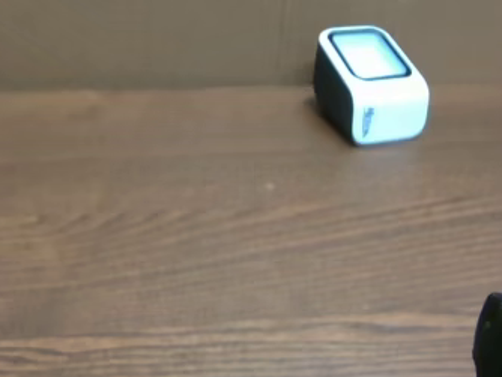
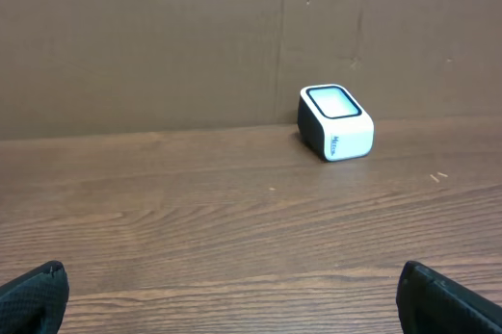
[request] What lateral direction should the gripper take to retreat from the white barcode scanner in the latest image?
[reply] left
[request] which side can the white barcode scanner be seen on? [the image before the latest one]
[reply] right
